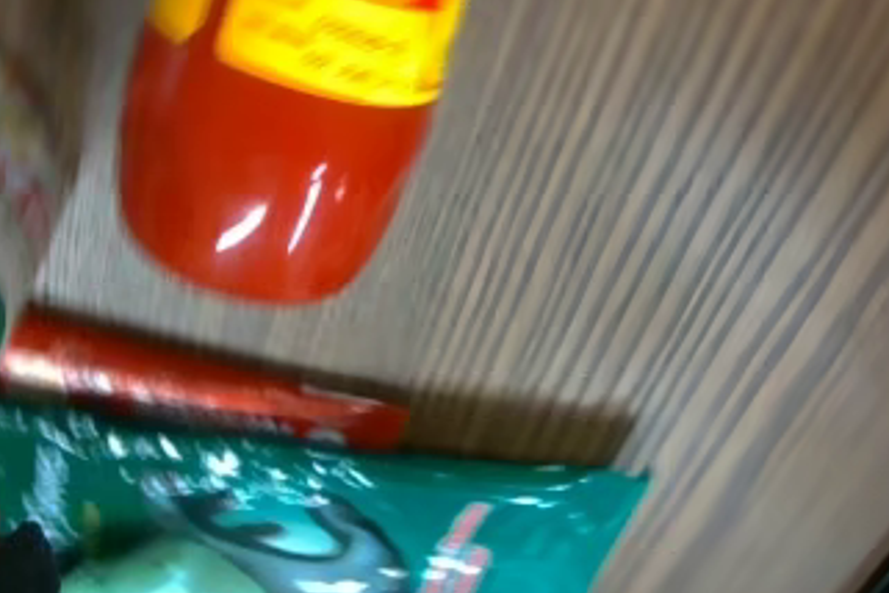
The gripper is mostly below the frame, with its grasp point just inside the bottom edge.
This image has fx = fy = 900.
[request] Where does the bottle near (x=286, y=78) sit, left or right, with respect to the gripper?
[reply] left
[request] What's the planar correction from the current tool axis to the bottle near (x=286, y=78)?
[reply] left: 3.5 cm, up: 3.4 cm
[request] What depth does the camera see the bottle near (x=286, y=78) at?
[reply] ~15.3 cm
